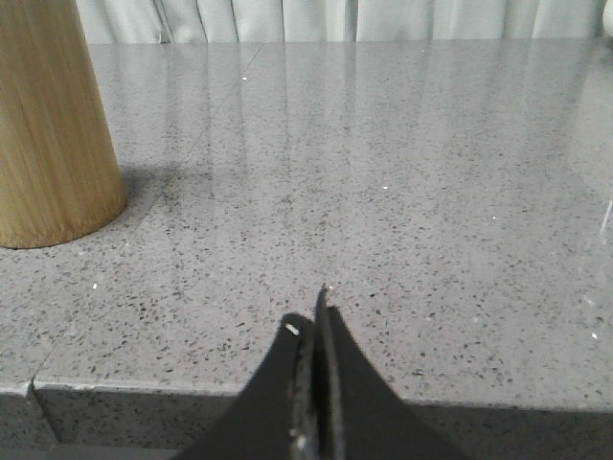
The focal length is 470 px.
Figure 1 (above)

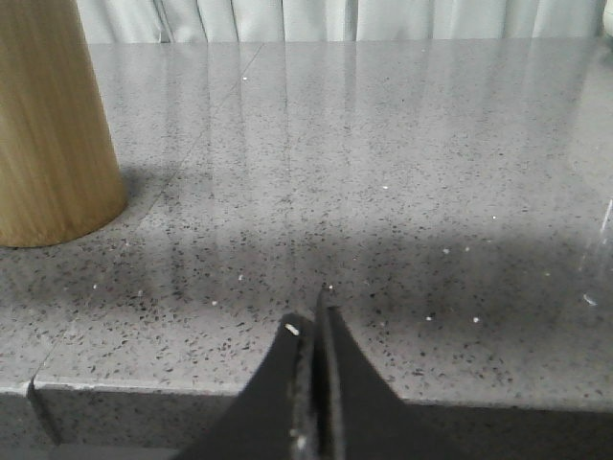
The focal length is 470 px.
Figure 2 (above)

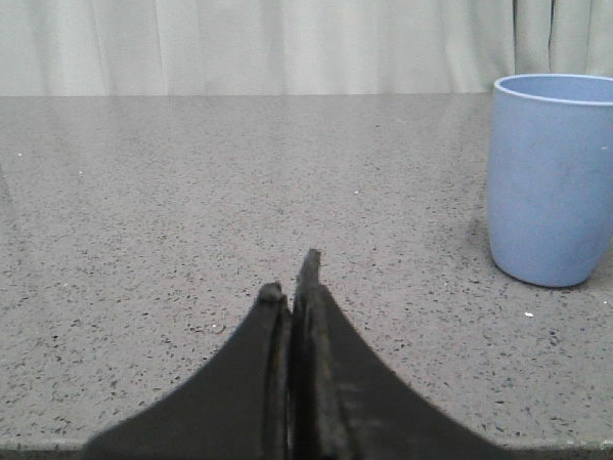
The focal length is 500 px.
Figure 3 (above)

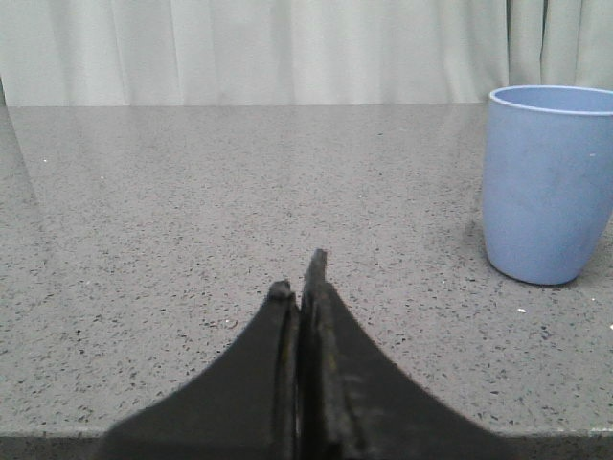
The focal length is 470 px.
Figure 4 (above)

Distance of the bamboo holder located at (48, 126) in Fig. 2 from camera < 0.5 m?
Yes.

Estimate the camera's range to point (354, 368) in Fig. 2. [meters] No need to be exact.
0.09 m.

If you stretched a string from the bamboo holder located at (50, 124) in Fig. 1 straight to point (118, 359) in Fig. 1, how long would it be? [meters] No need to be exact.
0.12 m.

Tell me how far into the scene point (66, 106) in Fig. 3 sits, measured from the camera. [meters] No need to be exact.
0.71 m.

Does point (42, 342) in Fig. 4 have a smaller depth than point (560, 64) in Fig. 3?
Yes.

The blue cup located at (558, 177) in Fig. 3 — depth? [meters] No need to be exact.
0.25 m.

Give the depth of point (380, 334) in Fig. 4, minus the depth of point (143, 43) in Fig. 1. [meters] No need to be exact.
-0.50 m.

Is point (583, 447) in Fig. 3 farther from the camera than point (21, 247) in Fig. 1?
No.

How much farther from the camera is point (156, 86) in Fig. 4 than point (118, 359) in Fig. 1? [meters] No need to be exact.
0.56 m.

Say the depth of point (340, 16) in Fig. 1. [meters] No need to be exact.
0.70 m.

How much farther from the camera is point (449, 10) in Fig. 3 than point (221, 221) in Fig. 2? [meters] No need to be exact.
0.43 m.

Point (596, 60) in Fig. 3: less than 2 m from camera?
Yes.

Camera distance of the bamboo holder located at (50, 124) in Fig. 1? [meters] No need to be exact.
0.24 m.

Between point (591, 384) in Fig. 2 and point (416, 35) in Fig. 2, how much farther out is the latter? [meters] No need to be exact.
0.53 m.

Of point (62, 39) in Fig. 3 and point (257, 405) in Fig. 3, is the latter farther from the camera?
No.

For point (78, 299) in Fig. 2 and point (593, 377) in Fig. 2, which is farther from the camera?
Point (78, 299) in Fig. 2.

